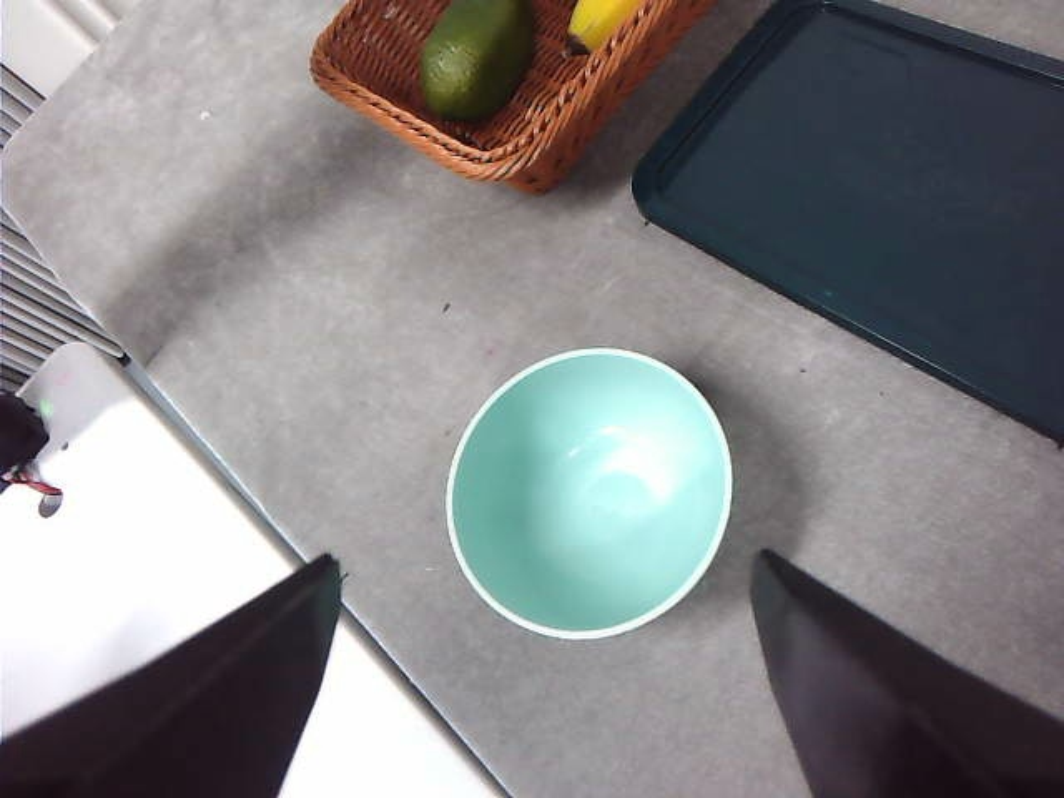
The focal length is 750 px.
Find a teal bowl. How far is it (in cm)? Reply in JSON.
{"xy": [592, 492], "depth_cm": 35.4}
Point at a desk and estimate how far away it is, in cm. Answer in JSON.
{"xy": [298, 283], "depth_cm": 47.5}
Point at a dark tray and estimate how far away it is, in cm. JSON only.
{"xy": [863, 185], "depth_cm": 36.6}
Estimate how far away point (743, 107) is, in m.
0.406
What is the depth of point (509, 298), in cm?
41.6
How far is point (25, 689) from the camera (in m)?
0.430
